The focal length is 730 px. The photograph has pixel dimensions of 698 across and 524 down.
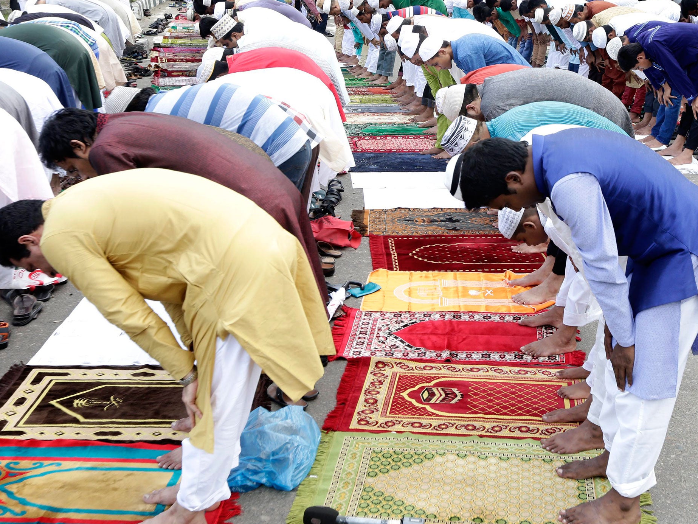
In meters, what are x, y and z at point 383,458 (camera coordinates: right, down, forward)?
(0.12, 0.70, 2.62)

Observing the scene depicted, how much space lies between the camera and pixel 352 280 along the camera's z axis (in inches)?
161

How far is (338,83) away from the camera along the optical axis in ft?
18.1

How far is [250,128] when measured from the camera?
10.9 feet

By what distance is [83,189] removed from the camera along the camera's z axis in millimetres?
1811

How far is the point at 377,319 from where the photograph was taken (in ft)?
12.0

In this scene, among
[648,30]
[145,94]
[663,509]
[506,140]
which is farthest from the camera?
[648,30]

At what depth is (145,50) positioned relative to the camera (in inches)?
442

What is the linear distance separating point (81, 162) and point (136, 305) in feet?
3.07

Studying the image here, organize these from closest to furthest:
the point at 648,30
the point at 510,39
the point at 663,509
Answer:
the point at 663,509, the point at 648,30, the point at 510,39

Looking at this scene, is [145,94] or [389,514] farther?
[145,94]

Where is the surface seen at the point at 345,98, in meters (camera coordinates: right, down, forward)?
(-0.03, -1.34, 6.00)

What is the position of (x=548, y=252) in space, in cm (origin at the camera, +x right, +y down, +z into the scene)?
(102, -5, 378)

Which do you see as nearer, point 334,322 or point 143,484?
point 143,484

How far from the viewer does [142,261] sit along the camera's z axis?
187 cm

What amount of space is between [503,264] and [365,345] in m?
1.26

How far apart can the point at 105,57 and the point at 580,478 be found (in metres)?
6.27

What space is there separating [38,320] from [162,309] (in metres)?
0.69

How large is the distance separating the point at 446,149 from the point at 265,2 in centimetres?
457

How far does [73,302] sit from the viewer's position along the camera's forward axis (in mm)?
3896

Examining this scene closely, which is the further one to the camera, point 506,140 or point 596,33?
point 596,33

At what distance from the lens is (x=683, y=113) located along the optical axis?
6320mm

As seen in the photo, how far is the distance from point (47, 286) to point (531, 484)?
9.13 feet
